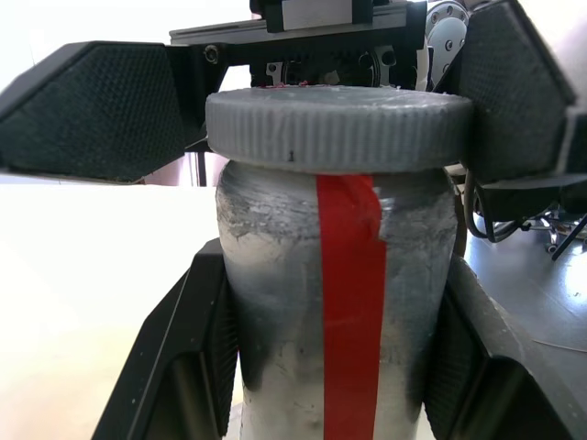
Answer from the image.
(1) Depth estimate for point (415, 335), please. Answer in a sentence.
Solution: Point (415, 335) lies at roughly 6.5 centimeters from the camera.
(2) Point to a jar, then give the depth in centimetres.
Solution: (274, 302), 6.4 centimeters
